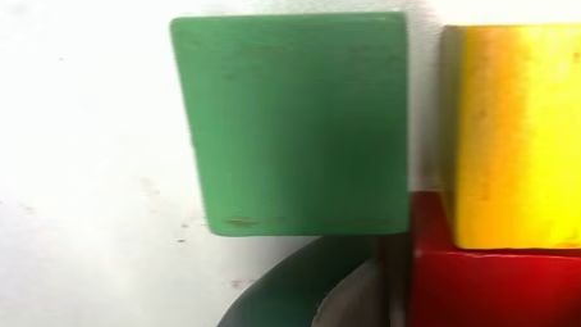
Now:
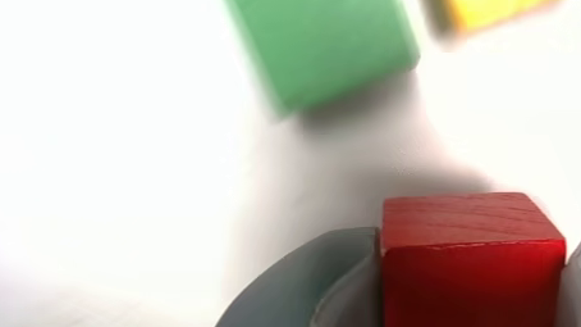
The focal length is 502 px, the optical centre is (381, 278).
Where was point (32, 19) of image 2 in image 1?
out of view
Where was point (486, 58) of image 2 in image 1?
hidden
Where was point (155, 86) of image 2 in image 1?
[75, 127]
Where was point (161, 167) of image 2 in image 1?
[65, 220]
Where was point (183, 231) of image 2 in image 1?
[78, 295]
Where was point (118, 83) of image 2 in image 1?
[25, 109]
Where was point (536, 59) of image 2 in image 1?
hidden
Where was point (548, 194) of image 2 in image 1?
out of view
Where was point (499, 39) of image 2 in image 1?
hidden
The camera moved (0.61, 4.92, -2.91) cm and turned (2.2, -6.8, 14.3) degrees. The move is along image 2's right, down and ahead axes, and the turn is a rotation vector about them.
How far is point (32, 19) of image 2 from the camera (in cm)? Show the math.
In image 1: out of view, so can't triangulate
Depth ≈ 15.8 cm
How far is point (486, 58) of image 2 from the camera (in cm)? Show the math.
In image 1: hidden, so can't triangulate
Depth ≈ 16.1 cm
